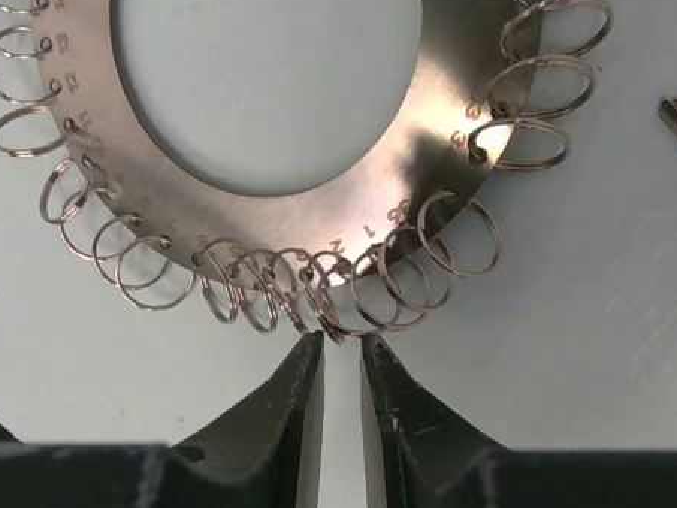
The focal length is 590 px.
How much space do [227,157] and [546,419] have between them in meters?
0.11

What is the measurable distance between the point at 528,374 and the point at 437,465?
93 millimetres

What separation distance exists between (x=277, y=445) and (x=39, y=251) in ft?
0.50

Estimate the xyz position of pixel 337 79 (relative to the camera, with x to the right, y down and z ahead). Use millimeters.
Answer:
(0, -45, 152)

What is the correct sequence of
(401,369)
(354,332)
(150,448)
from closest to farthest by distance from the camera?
(150,448) → (401,369) → (354,332)

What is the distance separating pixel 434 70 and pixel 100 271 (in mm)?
121

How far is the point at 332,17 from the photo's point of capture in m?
0.15

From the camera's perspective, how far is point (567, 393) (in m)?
0.15

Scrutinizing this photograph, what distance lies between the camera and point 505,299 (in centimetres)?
15.1

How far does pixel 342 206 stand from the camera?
0.15 meters

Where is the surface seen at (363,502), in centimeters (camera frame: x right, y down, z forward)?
(0.8, 7.8, 18.0)

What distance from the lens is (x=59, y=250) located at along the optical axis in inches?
7.60

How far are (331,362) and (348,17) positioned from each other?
9.4cm

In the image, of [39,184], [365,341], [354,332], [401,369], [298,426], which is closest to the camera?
[298,426]

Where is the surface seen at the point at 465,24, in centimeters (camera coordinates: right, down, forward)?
(2.9, -5.3, 13.7)

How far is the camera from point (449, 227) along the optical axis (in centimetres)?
15.1

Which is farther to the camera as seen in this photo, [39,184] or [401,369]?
[39,184]

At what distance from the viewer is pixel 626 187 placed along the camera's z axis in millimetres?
136

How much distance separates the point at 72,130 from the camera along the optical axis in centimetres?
17.7

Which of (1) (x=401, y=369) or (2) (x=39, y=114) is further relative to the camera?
(2) (x=39, y=114)

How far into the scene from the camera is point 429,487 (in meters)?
0.04

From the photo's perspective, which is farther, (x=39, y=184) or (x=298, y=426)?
(x=39, y=184)

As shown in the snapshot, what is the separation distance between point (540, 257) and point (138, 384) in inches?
5.32
